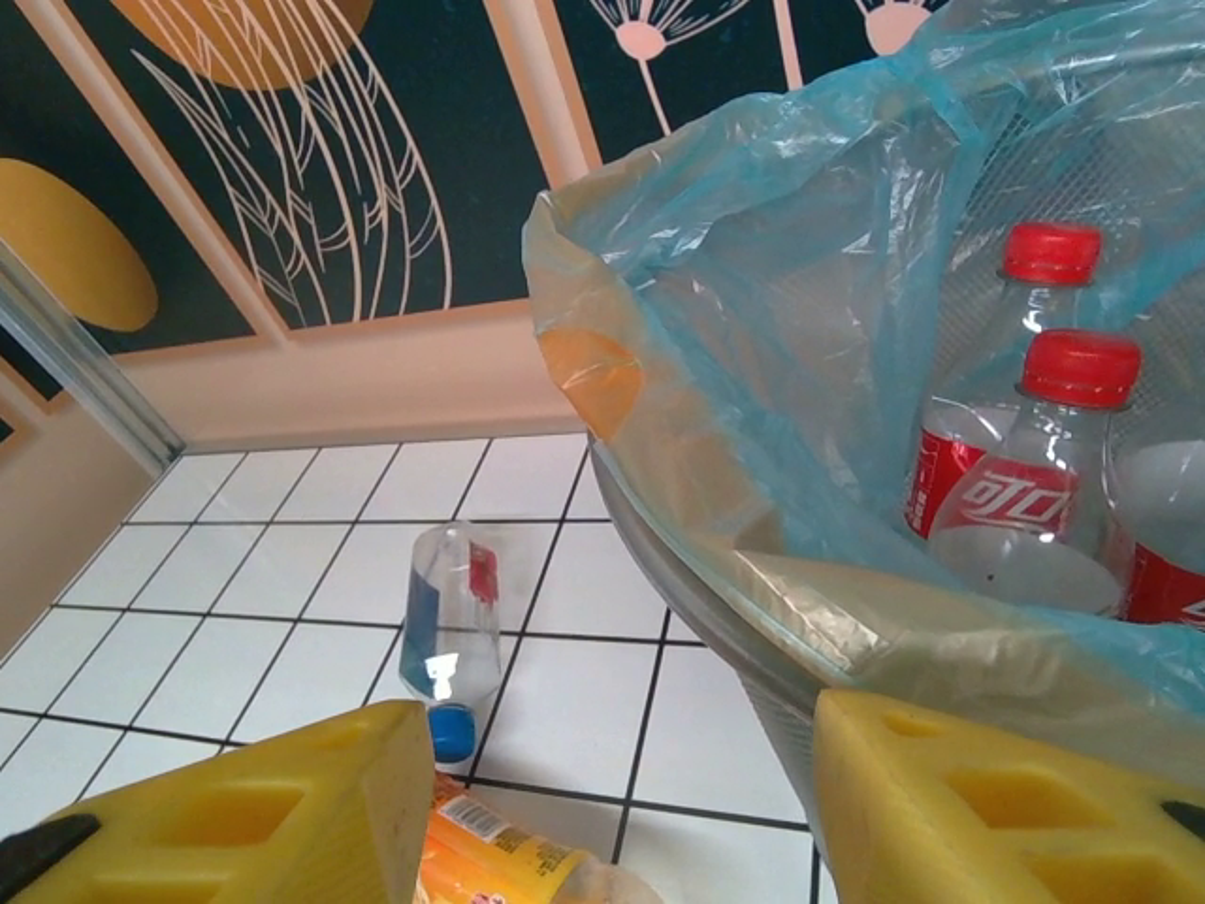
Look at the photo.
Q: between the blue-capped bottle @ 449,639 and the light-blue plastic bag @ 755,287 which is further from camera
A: the blue-capped bottle
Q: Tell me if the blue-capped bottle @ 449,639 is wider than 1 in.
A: yes
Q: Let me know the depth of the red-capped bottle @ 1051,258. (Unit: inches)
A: about 10.1 in
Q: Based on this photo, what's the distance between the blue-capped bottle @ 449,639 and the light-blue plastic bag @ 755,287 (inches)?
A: about 12.2 in
